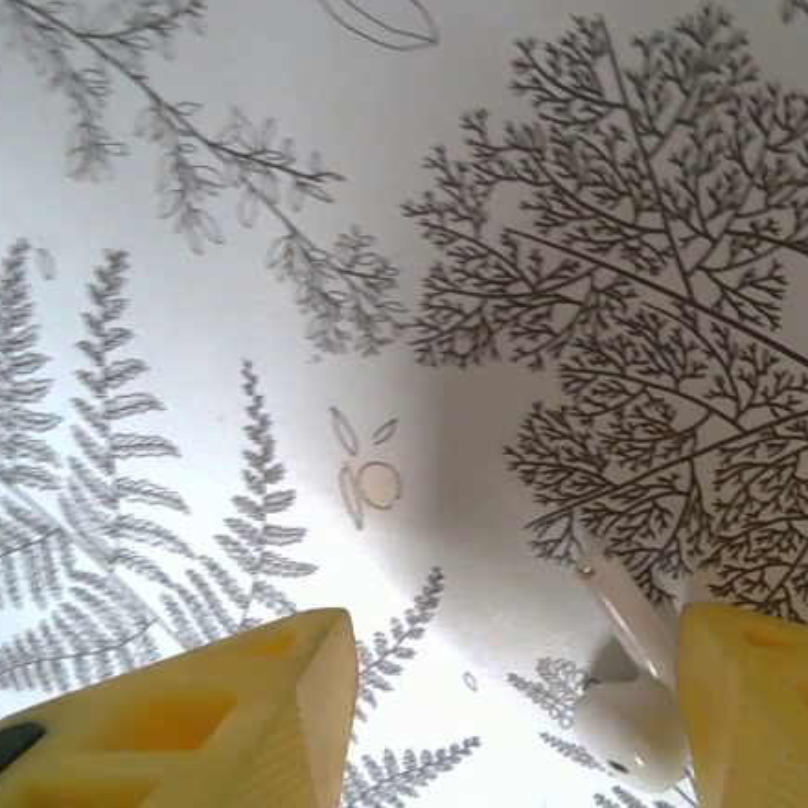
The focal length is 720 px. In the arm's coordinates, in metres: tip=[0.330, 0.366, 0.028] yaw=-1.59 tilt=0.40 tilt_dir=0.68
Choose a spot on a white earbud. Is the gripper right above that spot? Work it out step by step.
White earbud: pixel (632, 729)
Where the gripper would land: (538, 597)
Error right in the picture ≈ 0.013 m
Error up in the picture ≈ -0.020 m
Picture right, in the arm's axes = (cos(yaw), sin(yaw)) = (cos(-1.59), sin(-1.59)) = (-0.019, -1.000)
Picture up, in the arm's axes = (-sin(yaw), cos(yaw)) = (1.000, -0.019)
Move = error right * picture right + error up * picture up = 0.013 * (-0.019, -1.000) + (-0.020) * (1.000, -0.019) = (-0.020, -0.013) m
Target = tip + move = (0.330, 0.366) + (-0.020, -0.013) = (0.310, 0.353) m
Length of the move = sqrt((-0.020)^2 + (-0.013)^2) = 0.024 m
Lined up (within 0.02 m)? 0.024 >= 0.02, so no
